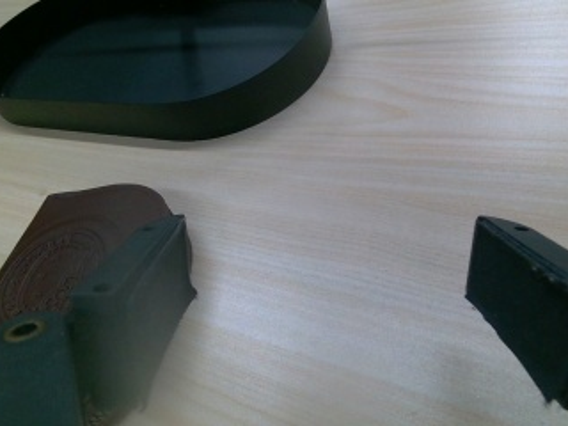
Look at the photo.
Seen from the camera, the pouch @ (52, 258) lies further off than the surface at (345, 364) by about 0.030 m.
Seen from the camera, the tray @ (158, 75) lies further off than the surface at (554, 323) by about 0.214 m.
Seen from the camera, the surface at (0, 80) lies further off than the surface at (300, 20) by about 0.064 m.
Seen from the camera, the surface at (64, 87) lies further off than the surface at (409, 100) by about 0.105 m.
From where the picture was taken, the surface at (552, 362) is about 0.068 m away.
